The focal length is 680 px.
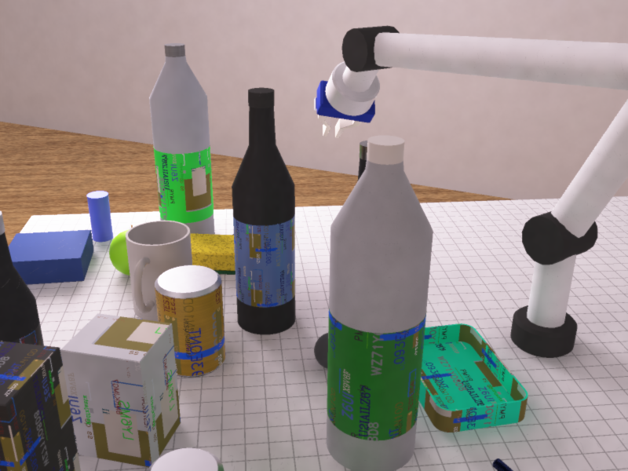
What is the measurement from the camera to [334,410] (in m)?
0.635

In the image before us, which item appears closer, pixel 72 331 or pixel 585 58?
pixel 585 58

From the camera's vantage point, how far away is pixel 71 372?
0.619 m

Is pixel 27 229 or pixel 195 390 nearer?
pixel 195 390

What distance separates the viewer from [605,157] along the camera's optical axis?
69.3cm

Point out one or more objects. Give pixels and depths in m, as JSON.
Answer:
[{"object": "cylinder", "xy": [100, 216], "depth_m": 1.096}, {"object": "bottle", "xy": [264, 226], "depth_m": 0.800}, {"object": "box", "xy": [122, 388], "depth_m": 0.613}, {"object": "tray", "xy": [467, 381], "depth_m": 0.768}]

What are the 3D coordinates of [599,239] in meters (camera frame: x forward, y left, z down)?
(1.141, -0.478, 0.006)

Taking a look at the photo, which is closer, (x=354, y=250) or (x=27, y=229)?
(x=354, y=250)

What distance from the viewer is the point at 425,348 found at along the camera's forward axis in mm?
830

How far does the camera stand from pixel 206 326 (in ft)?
2.472

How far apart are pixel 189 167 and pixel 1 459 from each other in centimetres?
66.3

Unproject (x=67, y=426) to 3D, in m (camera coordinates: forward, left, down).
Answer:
(0.497, 0.180, 0.140)

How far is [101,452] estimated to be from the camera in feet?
2.137

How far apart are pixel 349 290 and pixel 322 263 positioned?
477mm

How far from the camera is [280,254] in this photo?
0.822 m

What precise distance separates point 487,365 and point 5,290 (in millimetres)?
525

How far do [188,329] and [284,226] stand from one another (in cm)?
16.7

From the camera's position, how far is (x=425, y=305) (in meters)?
0.595
